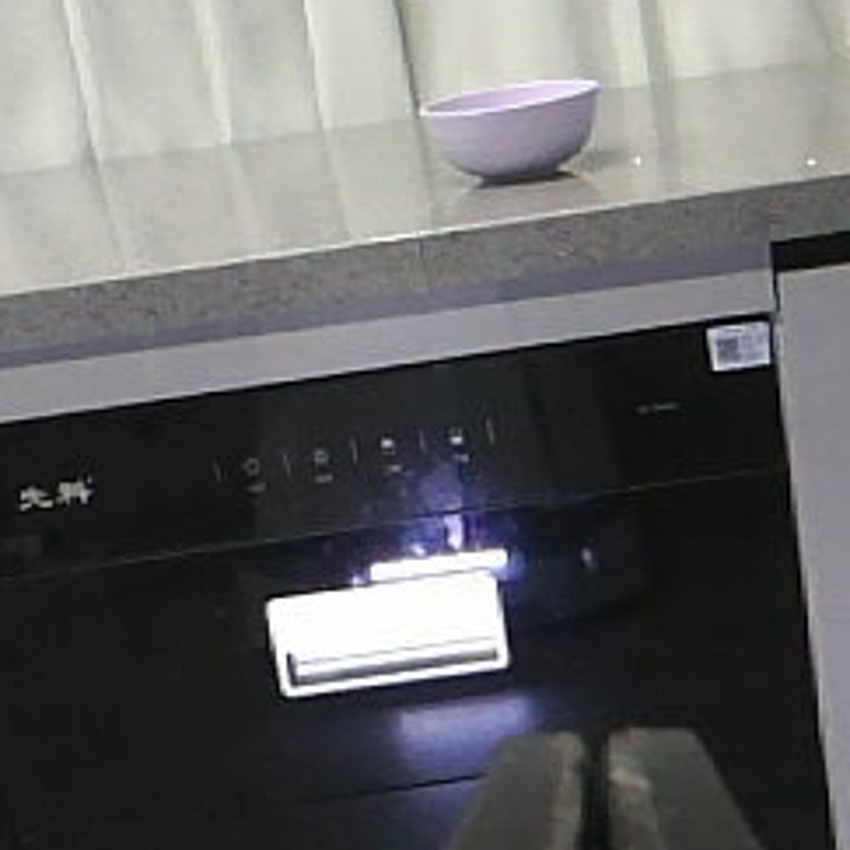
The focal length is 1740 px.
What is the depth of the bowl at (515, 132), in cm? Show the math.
Actual span ≈ 11.9 cm
Opposite edges: (435, 146), (594, 120)
Span in pixels = √((594 − 435)² + (146 − 120)²) = 161 px
Distance = focal length × actual span / span in pixels = 1740 × 11.9 / 161 = 128.6 cm
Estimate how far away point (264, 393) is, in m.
1.17
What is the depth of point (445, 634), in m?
1.23
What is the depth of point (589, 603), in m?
1.23
